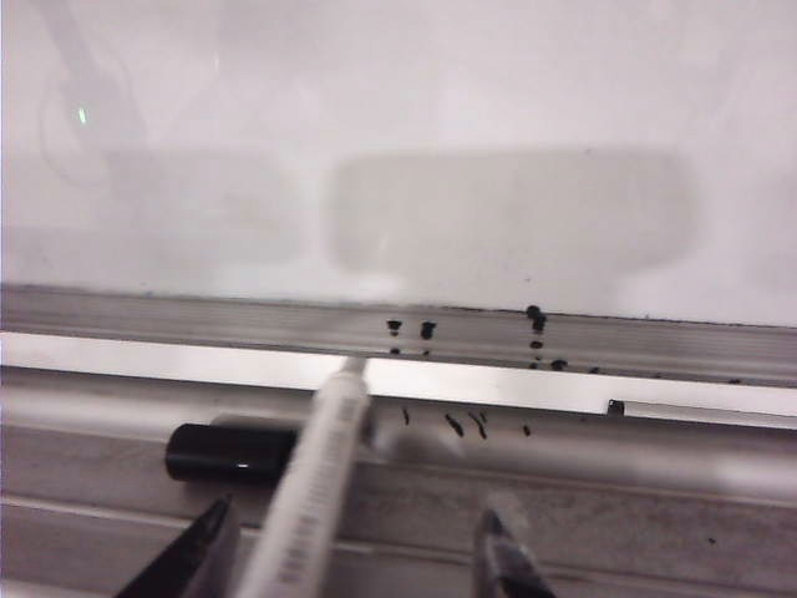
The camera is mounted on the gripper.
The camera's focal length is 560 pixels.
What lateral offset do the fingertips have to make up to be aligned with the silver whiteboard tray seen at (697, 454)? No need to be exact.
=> From here, 3 inches to the right.
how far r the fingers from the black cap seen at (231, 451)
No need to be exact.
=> 3 inches in a straight line.
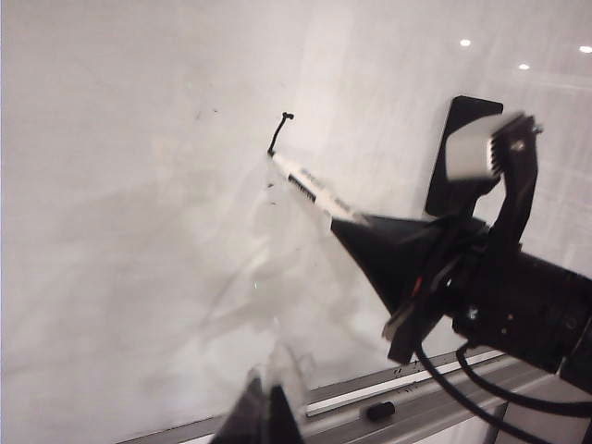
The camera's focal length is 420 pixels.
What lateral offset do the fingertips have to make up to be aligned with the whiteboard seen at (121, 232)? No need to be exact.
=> From here, 5 inches to the left.
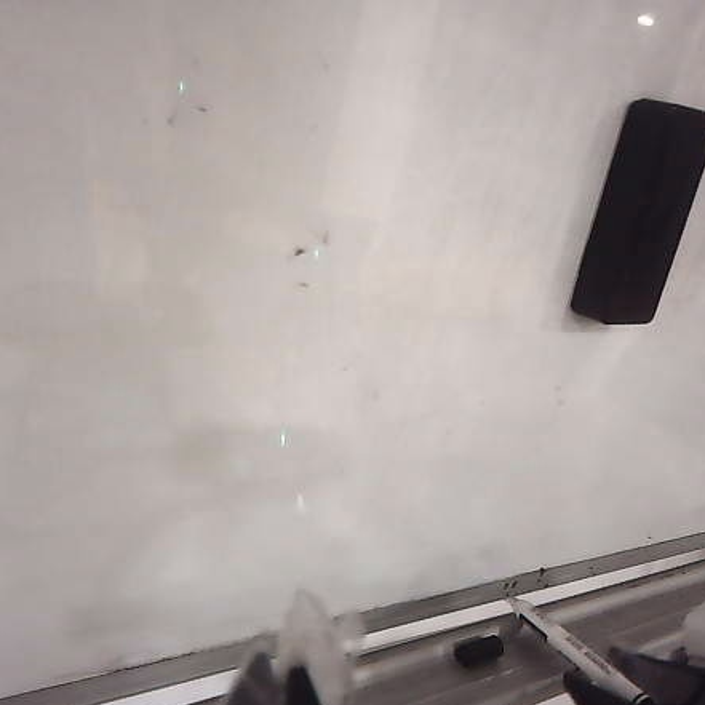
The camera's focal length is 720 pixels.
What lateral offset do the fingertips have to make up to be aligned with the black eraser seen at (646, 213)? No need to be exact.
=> From here, 7 inches to the right.
